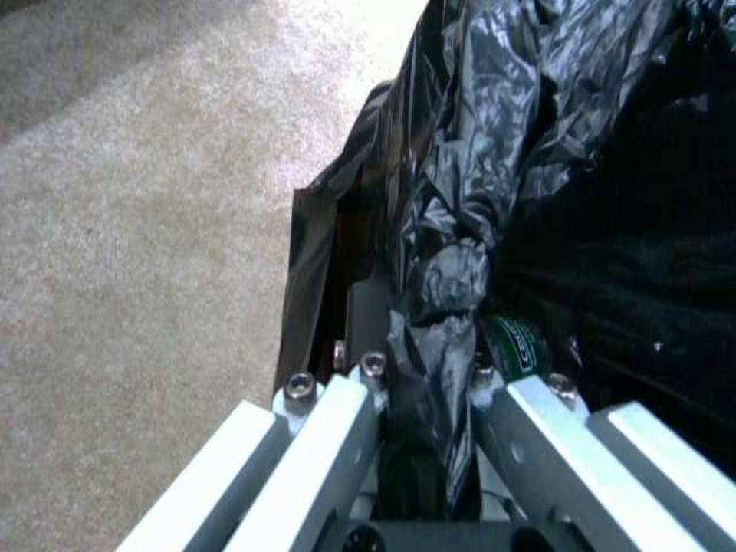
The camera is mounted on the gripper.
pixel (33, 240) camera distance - 35.9 cm
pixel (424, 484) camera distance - 9.0 cm
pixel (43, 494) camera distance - 29.2 cm
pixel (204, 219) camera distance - 42.8 cm
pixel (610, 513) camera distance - 6.1 cm
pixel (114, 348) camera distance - 34.7 cm
